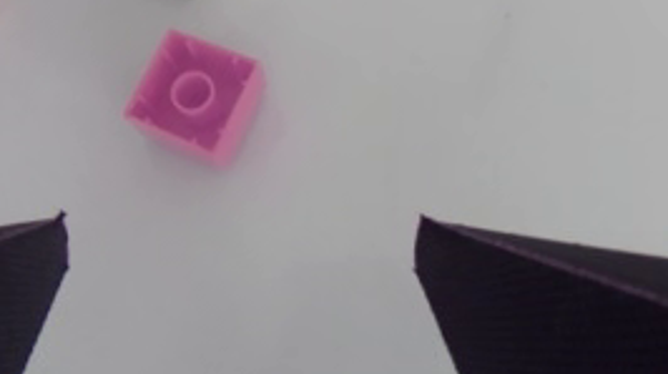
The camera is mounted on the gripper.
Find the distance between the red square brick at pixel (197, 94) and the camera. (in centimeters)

16.7 cm

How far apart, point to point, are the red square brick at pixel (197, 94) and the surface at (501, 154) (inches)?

3.9 in

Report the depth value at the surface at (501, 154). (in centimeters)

18.0 cm

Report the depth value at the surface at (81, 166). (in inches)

7.0 in

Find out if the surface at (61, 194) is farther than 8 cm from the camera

Yes

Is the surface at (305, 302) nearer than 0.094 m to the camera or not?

No

